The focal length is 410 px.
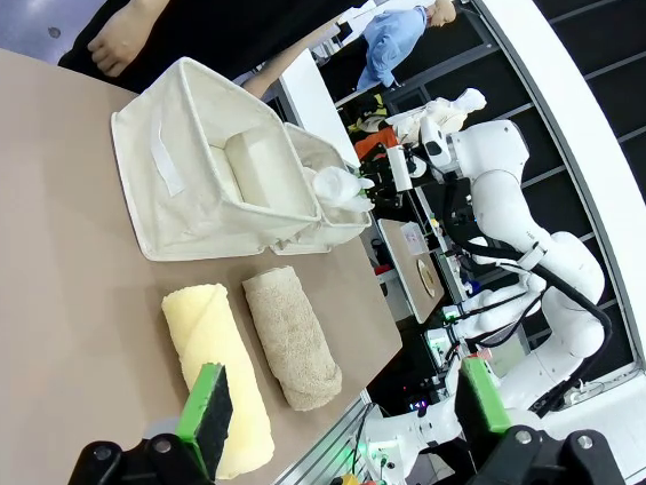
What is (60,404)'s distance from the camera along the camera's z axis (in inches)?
11.42

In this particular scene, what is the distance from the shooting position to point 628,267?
321.4cm

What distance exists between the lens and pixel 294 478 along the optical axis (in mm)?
729

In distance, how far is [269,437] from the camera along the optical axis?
0.420 m

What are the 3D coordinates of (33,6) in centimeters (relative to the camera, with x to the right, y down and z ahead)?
(-127.5, -104.1, 128.1)

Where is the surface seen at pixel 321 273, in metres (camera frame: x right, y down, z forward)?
(-0.003, 0.069, 0.904)

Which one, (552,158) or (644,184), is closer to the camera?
(644,184)

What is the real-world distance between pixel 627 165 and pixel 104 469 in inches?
171.67

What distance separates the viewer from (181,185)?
17.53 inches

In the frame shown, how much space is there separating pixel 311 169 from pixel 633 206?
145.83 inches

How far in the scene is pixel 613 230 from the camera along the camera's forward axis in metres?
3.273

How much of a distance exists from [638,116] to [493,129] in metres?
3.772

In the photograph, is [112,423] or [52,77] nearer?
[112,423]

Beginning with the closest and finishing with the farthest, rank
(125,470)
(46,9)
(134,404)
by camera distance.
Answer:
(125,470) < (134,404) < (46,9)

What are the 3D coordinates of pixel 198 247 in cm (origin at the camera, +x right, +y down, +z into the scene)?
(-16.3, 0.6, 52.7)

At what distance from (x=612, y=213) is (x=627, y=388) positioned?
1775 millimetres

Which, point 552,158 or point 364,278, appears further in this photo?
point 552,158

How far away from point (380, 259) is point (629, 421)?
2.777 metres

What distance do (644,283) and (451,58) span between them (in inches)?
119.43

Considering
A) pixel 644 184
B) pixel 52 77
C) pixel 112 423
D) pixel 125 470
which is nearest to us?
pixel 125 470

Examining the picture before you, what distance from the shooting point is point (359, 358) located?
89.3cm

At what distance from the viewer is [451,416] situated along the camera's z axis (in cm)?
97.7

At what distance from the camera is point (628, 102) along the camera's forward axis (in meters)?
3.095
